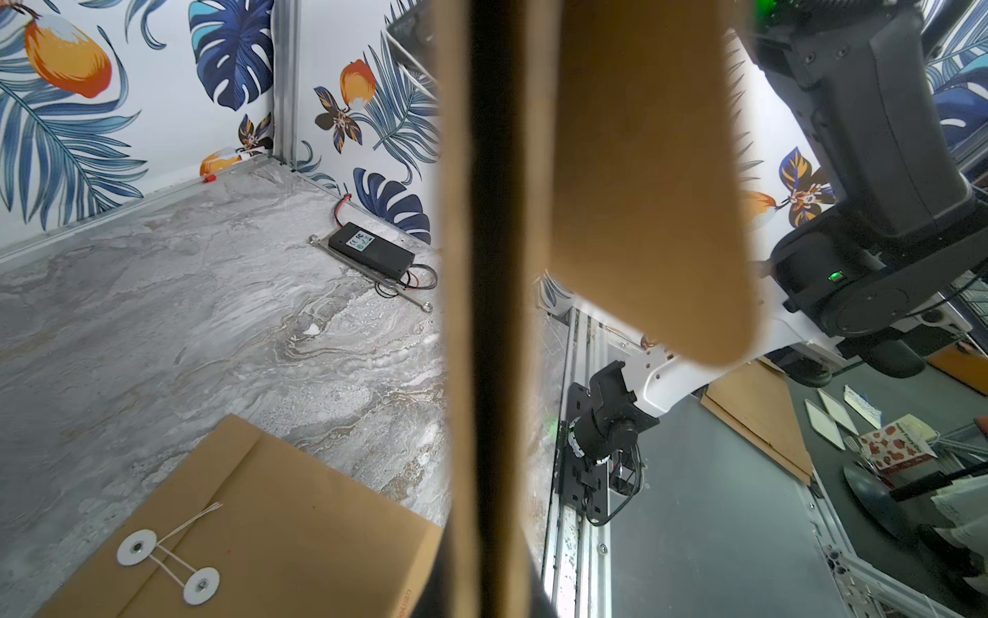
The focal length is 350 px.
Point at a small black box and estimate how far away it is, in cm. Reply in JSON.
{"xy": [362, 245], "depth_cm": 62.5}
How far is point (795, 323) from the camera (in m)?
0.323
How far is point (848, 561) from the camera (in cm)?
58.5
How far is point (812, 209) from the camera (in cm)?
55.1
